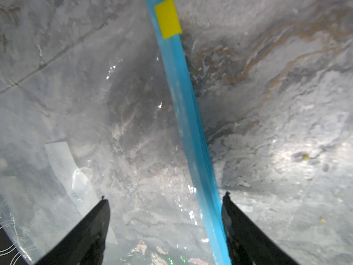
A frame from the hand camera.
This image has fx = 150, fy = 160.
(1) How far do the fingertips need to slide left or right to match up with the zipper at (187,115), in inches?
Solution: Probably 0.6 inches right.
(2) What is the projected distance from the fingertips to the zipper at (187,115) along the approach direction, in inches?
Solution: Roughly 1.0 inches.
